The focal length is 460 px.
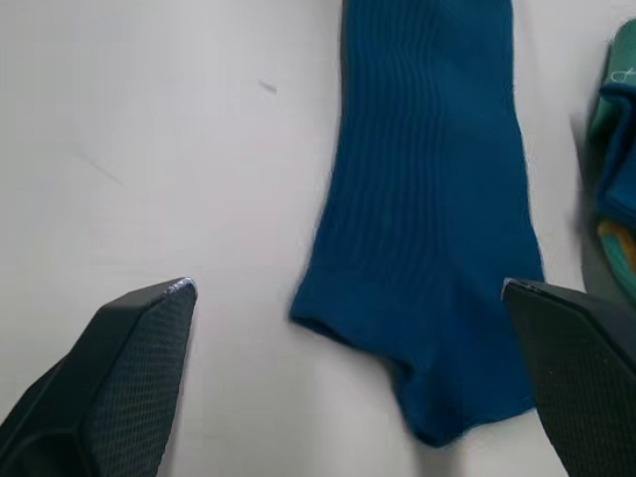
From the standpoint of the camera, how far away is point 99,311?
0.074m

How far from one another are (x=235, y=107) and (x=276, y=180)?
0.081ft

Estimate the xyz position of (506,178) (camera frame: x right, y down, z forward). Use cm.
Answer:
(6.9, -2.2, 16.8)

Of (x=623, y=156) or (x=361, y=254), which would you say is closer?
(x=361, y=254)

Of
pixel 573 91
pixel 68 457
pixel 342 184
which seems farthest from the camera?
pixel 573 91

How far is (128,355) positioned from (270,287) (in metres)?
0.055

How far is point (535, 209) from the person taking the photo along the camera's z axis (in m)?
0.172

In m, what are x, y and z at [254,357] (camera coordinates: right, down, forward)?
(-0.016, 0.029, 0.112)

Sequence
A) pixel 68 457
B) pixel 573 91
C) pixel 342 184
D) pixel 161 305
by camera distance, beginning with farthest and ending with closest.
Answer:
pixel 573 91 → pixel 342 184 → pixel 161 305 → pixel 68 457

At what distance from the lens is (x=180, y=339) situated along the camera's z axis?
0.298ft

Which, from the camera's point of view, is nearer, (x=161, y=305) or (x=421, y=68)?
(x=161, y=305)

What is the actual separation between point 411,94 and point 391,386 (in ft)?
0.318

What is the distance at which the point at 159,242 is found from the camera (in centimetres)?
11.1

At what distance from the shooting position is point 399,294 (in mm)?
131

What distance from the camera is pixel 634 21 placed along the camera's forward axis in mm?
227

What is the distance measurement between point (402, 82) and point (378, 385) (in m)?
0.101

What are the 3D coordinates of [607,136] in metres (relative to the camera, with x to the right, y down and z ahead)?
(0.122, -0.043, 0.192)

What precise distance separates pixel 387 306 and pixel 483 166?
0.226 ft

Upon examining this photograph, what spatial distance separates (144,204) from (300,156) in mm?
47

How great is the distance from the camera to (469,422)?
0.421 feet

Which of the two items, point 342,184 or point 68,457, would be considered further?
point 342,184

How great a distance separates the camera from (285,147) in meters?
0.134

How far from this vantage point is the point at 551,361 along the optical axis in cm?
8.2
